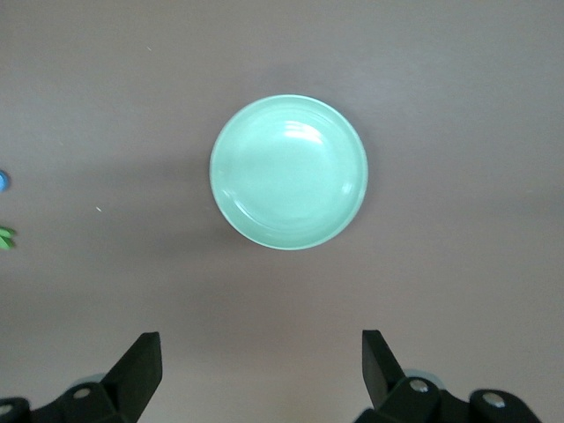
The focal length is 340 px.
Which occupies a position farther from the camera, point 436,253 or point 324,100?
point 436,253

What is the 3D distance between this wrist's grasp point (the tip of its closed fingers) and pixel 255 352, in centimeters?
39.6

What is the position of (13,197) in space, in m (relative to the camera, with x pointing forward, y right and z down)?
(0.487, -0.390, -0.022)

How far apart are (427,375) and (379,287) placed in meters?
0.168

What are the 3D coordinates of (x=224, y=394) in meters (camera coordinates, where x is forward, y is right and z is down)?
(0.548, -0.097, 0.293)

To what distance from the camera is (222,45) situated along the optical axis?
0.425m

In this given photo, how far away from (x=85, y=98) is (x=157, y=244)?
21.8 cm

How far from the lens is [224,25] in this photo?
419mm

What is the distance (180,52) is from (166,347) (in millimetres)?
431

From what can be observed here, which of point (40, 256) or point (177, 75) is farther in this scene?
point (40, 256)

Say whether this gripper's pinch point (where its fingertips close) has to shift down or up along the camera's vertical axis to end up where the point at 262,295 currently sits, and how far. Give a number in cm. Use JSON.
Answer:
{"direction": "down", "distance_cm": 6.2}

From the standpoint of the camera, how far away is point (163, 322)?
1.714 ft

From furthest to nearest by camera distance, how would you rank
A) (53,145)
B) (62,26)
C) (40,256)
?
1. (40,256)
2. (53,145)
3. (62,26)

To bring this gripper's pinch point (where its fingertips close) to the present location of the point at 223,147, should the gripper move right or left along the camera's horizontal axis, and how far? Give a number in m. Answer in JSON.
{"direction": "left", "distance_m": 0.067}

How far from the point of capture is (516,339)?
0.497 m

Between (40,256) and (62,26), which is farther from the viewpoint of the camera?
(40,256)

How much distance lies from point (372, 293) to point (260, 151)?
258 mm

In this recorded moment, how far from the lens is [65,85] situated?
17.56 inches

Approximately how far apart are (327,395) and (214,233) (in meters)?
0.314

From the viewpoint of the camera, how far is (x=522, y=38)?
40.3 centimetres

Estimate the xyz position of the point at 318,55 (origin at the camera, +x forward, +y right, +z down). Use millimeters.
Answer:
(422, 43, -195)

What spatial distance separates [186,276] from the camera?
50.2cm

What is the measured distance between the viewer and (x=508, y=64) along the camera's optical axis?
41.1 centimetres

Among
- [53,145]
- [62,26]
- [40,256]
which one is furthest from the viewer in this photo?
[40,256]

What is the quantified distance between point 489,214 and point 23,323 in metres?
0.717

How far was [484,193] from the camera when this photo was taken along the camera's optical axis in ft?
1.474

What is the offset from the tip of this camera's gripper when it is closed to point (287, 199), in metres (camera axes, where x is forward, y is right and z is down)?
(0.301, 0.016, -0.078)
